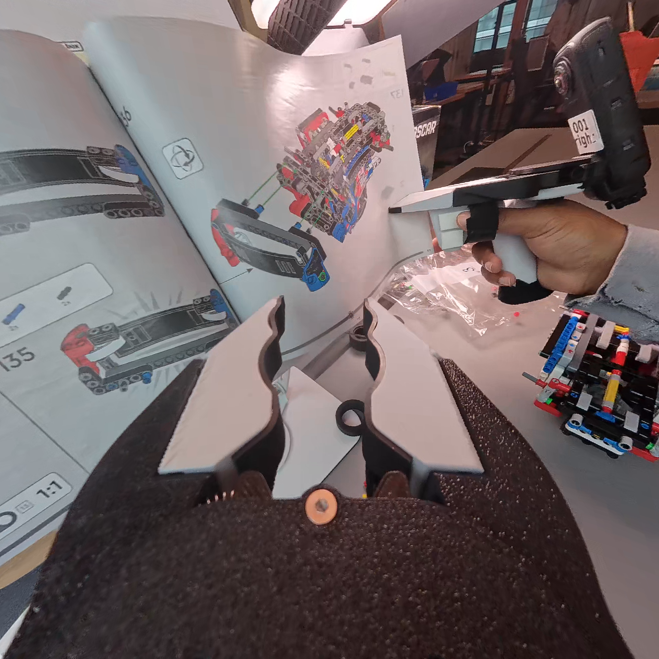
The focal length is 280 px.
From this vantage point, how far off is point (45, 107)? 12.1 centimetres
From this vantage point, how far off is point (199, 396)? 7.9 centimetres
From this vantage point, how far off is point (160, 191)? 15.7 centimetres
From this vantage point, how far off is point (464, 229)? 25.7 centimetres
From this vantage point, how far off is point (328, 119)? 21.3 centimetres
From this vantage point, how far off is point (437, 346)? 41.6 centimetres
